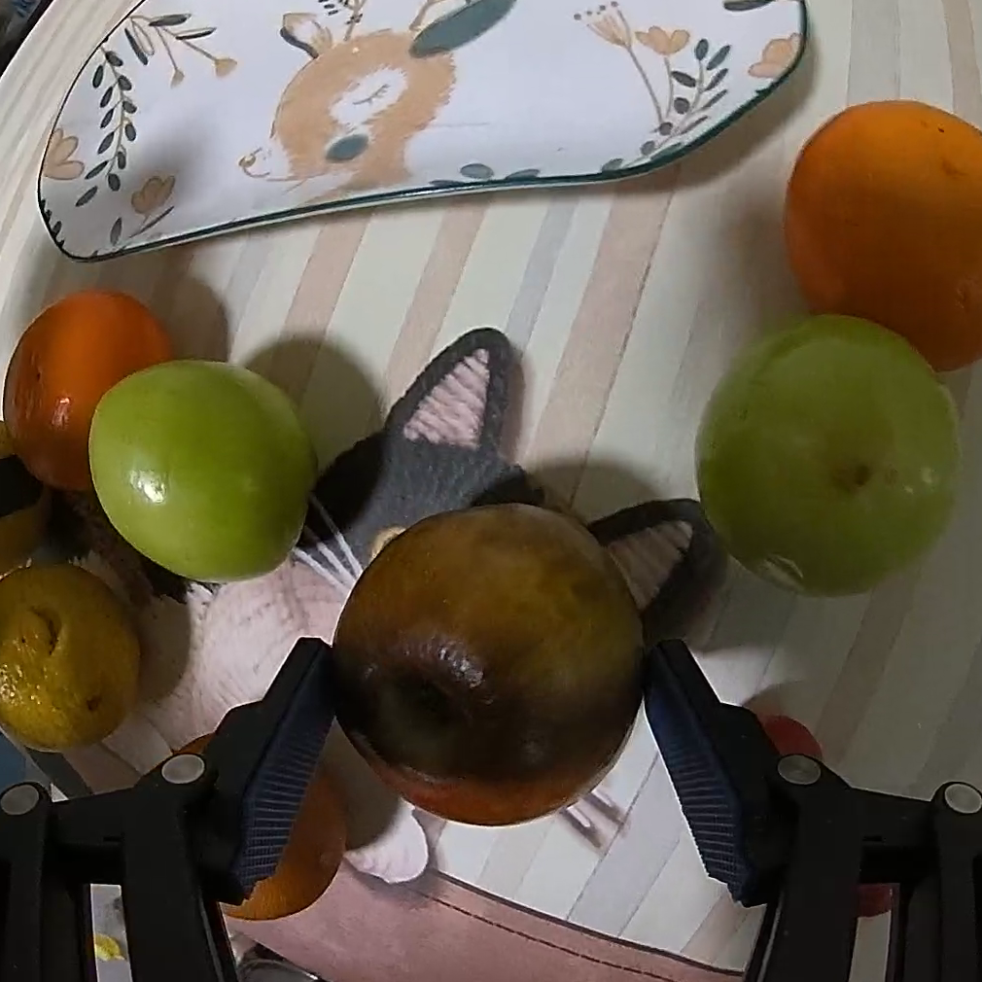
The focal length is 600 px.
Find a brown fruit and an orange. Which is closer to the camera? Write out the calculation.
Brown fruit: pixel (490, 640), depth: about 9.2 cm
Orange: pixel (85, 341), depth: about 13.7 cm
Comparison: 9.2 < 13.7
Closer to the camera: brown fruit
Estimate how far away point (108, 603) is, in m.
0.160
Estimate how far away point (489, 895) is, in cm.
15.2
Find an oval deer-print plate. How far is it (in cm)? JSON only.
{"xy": [539, 20], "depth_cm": 14.3}
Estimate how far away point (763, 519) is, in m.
0.092
